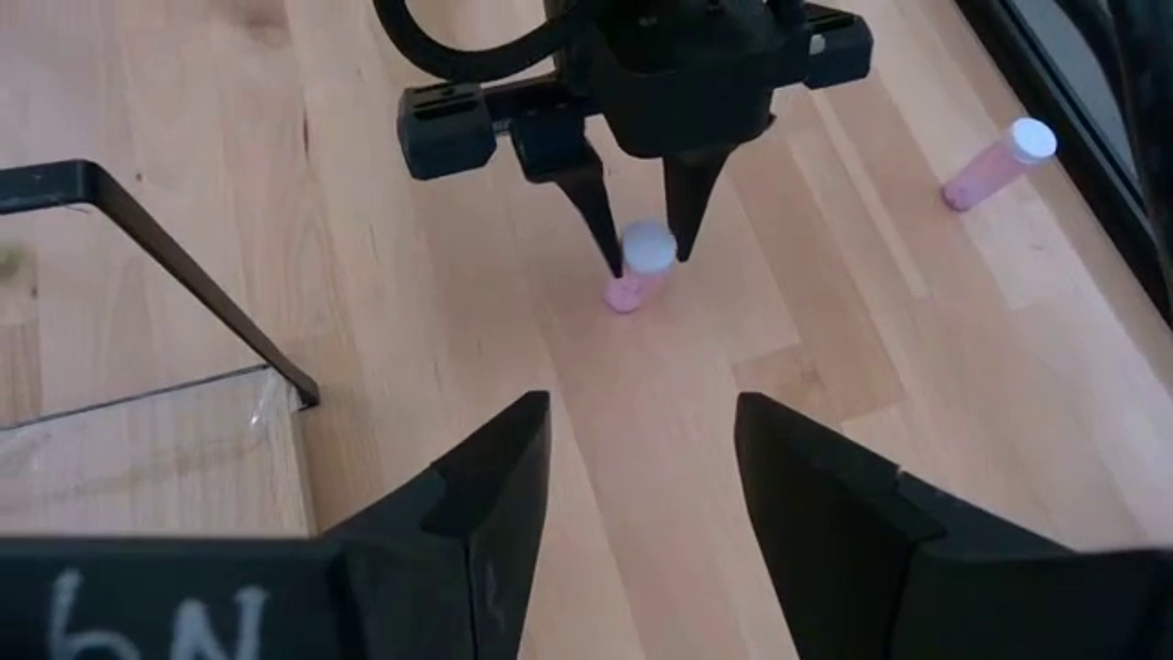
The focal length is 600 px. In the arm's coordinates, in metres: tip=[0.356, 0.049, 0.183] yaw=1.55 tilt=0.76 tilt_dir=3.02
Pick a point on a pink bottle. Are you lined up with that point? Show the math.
Pink bottle: pixel (1029, 145)
Where the gripper would land if lowered vertically: (565, 520)
Gap right in the image: about 0.252 m
Gap up in the image: about 0.195 m
Image right, in the arm's axes = (cos(yaw), sin(yaw)) = (cos(1.55), sin(1.55)) = (0.021, 1.000)
Image up, in the arm's axes = (-sin(yaw), cos(yaw)) = (-1.000, 0.021)
Move = gap right * image right + gap up * image up = 0.252 * (0.021, 1.000) + 0.195 * (-1.000, 0.021) = (-0.190, 0.256) m
Target = tip + move = (0.356, 0.049) + (-0.190, 0.256) = (0.166, 0.305) m
Length of the move = sqrt((-0.190)^2 + 0.256^2) = 0.319 m
Lined up (within 0.02 m)? 0.319 >= 0.02, so no
